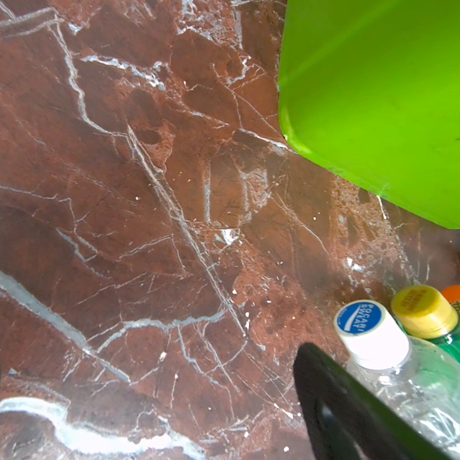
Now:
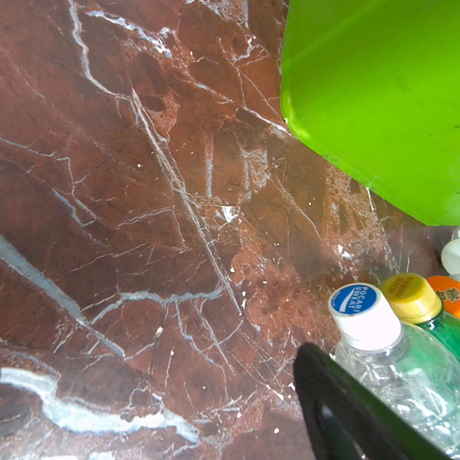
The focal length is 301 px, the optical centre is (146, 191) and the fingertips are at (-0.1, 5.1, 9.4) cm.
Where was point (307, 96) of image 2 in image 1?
[304, 113]
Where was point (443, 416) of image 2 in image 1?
[456, 438]
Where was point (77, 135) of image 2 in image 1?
[77, 176]
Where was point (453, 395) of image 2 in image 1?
out of view
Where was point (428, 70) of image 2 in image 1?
[419, 90]
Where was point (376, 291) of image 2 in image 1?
[381, 309]
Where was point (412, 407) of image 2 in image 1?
[423, 429]
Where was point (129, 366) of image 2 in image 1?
[135, 391]
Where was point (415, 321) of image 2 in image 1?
[429, 337]
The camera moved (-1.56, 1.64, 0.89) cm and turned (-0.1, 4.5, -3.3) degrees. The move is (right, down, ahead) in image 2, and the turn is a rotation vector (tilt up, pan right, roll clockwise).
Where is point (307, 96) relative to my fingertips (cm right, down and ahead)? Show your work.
Match in image 1: (304, 113)
Lens distortion: small
Without the rotation = (304, 113) rotated by (0.1, -4.5, 3.3) degrees = (279, 124)
Disparity in x = 279 − 307 = -28 px
Pixels from centre = 279 − 146 = 133 px
Depth = (focal length × move right − pixels from centre × move ahead) / disparity = (301 × (-1.56) − 133 × 0.89) / (-28) = (-469.56 − 118.37) / (-28) = -587.93 / (-28) = 21.0 cm
Right of the camera ≈ 11.2 cm
Down from the camera ≈ -6.2 cm
From the fingertips = (right, down, depth) − fingertips = (11.2, -6.2, 21.0) − (-0.1, 5.1, 9.4) = (11.3, -11.3, 11.6) cm
Between the fingers? no
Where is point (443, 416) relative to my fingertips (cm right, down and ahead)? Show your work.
Match in image 1: (456, 438)
Lens distortion: small
Without the rotation = (456, 438) rotated by (0.1, -4.5, 3.3) degrees = (397, 435)
Disparity in x = 397 − 443 = -46 px
Pixels from centre = 397 − 146 = 251 px
Depth = (focal length × move right − pixels from centre × move ahead) / disparity = (301 × (-1.56) − 251 × 0.89) / (-46) = (-469.56 − 223.39) / (-46) = -692.95 / (-46) = 15.1 cm
Right of the camera ≈ 15.0 cm
Down from the camera ≈ 10.6 cm
From the fingertips = (right, down, depth) − fingertips = (15.0, 10.6, 15.1) − (-0.1, 5.1, 9.4) = (15.1, 5.5, 5.7) cm
Between the fingers? no
